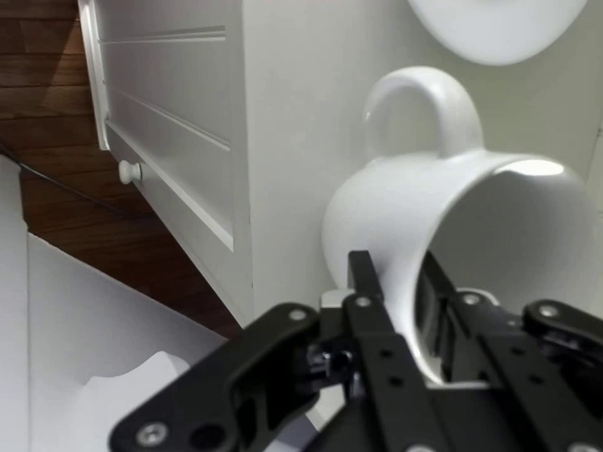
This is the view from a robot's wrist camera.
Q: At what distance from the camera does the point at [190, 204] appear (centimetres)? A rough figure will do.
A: 40cm
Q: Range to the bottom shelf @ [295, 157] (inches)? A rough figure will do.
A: 9in
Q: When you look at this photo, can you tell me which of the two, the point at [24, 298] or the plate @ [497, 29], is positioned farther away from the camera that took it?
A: The point at [24, 298]
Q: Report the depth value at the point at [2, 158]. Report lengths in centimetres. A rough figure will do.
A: 91cm
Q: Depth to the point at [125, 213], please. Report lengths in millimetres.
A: 1066mm
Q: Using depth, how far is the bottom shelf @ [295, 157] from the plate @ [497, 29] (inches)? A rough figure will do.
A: 6in
